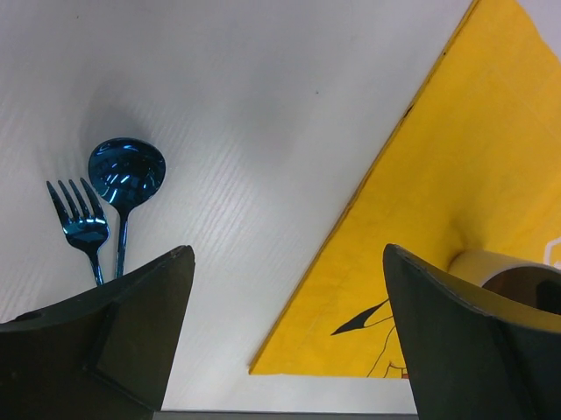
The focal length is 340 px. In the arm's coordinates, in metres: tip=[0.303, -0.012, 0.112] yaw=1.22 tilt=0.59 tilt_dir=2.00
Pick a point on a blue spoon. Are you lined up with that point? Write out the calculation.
Blue spoon: at (125, 166)
Going straight down, the gripper lands at: (225, 180)
Error right in the picture ≈ -0.058 m
Error up in the picture ≈ 0.026 m
Picture right, in the arm's axes = (cos(yaw), sin(yaw)) = (cos(1.22), sin(1.22)) = (0.344, 0.939)
Picture up, in the arm's axes = (-sin(yaw), cos(yaw)) = (-0.939, 0.344)
Move = error right × picture right + error up × picture up = -0.058 × (0.344, 0.939) + 0.026 × (-0.939, 0.344) = (-0.044, -0.046) m
Goal = tip + move = (0.303, -0.012) + (-0.044, -0.046) = (0.259, -0.058) m
Distance to move = √((-0.044)² + (-0.046)²) = 0.064 m
Lined up (within 0.02 m)? 0.064 ≥ 0.02, so no
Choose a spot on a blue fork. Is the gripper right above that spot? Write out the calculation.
Blue fork: at (86, 229)
Going straight down, the gripper lands at: (225, 180)
Error right in the picture ≈ -0.088 m
Error up in the picture ≈ -0.015 m
Picture right, in the arm's axes = (cos(yaw), sin(yaw)) = (cos(1.22), sin(1.22)) = (0.344, 0.939)
Picture up, in the arm's axes = (-sin(yaw), cos(yaw)) = (-0.939, 0.344)
Move = error right × picture right + error up × picture up = -0.088 × (0.344, 0.939) + (-0.015) × (-0.939, 0.344) = (-0.016, -0.088) m
Goal = tip + move = (0.303, -0.012) + (-0.016, -0.088) = (0.287, -0.100) m
Distance to move = √((-0.016)² + (-0.088)²) = 0.089 m
Lined up (within 0.02 m)? 0.089 ≥ 0.02, so no
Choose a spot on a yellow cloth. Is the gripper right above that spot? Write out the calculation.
Yellow cloth: at (465, 177)
Going straight down, the gripper lands at: (225, 180)
Error right in the picture ≈ 0.229 m
Error up in the picture ≈ -0.036 m
Picture right, in the arm's axes = (cos(yaw), sin(yaw)) = (cos(1.22), sin(1.22)) = (0.344, 0.939)
Picture up, in the arm's axes = (-sin(yaw), cos(yaw)) = (-0.939, 0.344)
Move = error right × picture right + error up × picture up = 0.229 × (0.344, 0.939) + (-0.036) × (-0.939, 0.344) = (0.113, 0.203) m
Goal = tip + move = (0.303, -0.012) + (0.113, 0.203) = (0.416, 0.191) m
Distance to move = √(0.113² + 0.203²) = 0.232 m
Lined up (within 0.02 m)? 0.232 ≥ 0.02, so no
